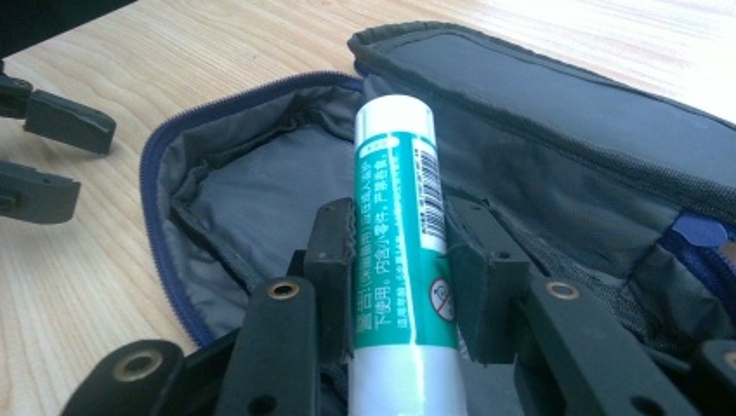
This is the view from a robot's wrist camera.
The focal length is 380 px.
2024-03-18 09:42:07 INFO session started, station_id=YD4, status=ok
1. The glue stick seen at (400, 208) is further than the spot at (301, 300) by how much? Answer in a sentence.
The offset in depth of the glue stick seen at (400, 208) relative to the spot at (301, 300) is 1.0 inches.
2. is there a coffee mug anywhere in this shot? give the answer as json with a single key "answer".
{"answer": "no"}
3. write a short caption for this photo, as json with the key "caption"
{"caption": "a gripper holding a green and white tube over an open grey pouch"}
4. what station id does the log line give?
the station id in the log is YD4.
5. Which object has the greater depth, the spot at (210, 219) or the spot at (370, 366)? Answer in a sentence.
Of the spot at (210, 219) and the spot at (370, 366), the more remote from the camera is the spot at (210, 219).
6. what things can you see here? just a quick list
glue stick, open zip pouch, black gripper fingers, wooden table
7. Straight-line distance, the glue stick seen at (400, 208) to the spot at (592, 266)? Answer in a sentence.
The distance separating the glue stick seen at (400, 208) and the spot at (592, 266) is roughly 4.0 inches.
